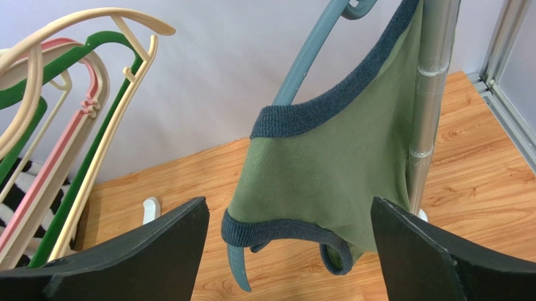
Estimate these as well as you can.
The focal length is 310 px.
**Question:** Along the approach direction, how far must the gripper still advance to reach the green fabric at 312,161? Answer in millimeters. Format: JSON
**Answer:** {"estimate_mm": 31}

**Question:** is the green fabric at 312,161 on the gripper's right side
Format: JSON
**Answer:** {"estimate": true}

